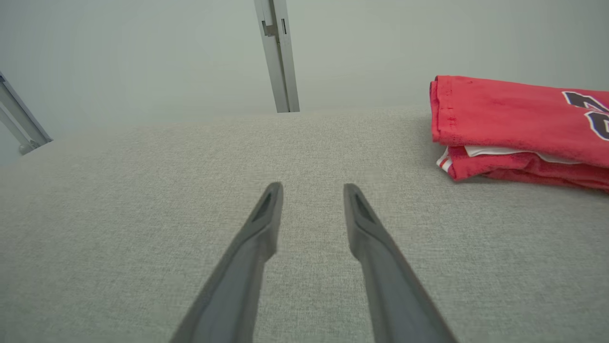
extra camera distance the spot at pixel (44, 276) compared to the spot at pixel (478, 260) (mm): 35
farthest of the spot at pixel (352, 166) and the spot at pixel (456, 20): spot at pixel (456, 20)
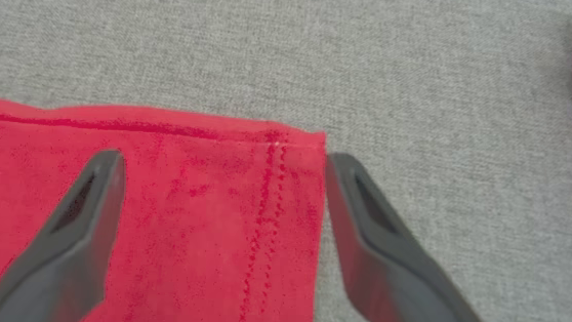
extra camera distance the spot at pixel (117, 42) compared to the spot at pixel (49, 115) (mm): 22
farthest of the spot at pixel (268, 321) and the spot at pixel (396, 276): spot at pixel (268, 321)
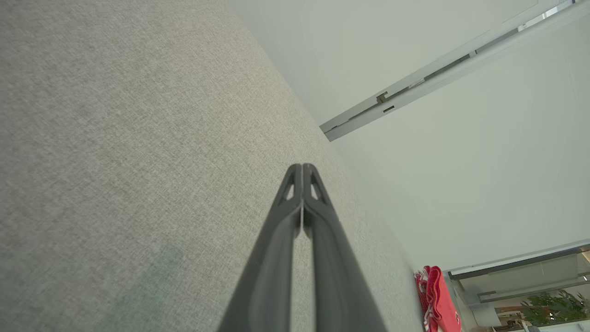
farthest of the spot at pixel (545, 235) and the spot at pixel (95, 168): spot at pixel (545, 235)
